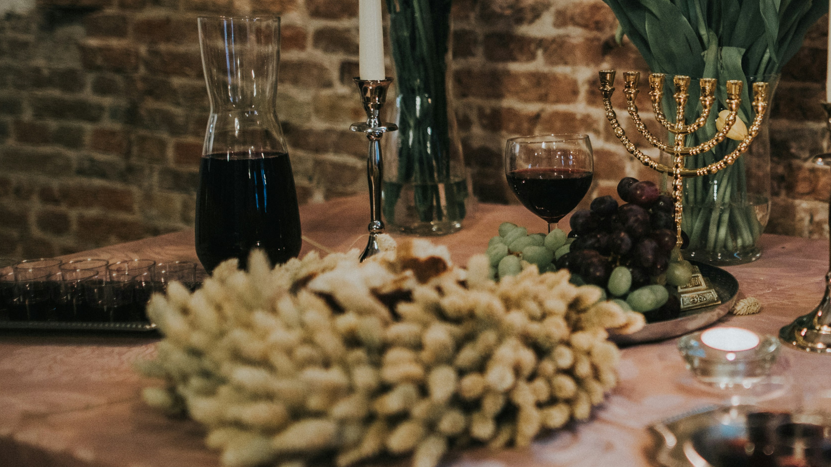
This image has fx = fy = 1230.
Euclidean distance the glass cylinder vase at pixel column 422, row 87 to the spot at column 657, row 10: 1.2 feet
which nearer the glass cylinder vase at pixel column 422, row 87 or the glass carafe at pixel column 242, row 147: The glass carafe
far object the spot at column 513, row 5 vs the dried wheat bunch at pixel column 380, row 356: The spot at column 513, row 5
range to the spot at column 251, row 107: 4.0 feet
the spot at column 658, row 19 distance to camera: 4.5 feet
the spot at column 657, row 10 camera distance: 4.4 feet
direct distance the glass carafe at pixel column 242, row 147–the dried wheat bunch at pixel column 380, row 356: 1.3 feet
